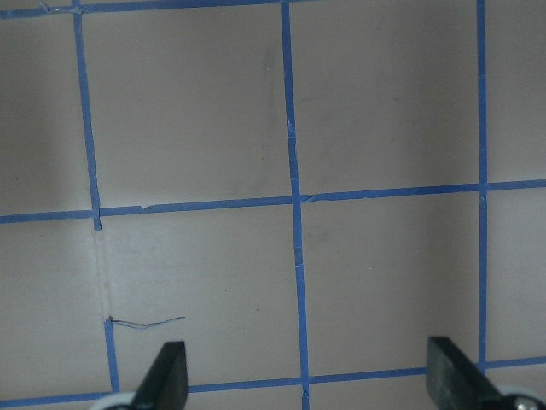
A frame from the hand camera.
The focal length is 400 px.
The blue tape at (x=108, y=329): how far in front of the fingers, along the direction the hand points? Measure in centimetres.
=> It's 33.4 centimetres.
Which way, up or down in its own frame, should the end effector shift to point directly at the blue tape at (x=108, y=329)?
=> Go down.
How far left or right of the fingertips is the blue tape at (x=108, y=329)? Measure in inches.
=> Looks like 9.0 inches to the left.
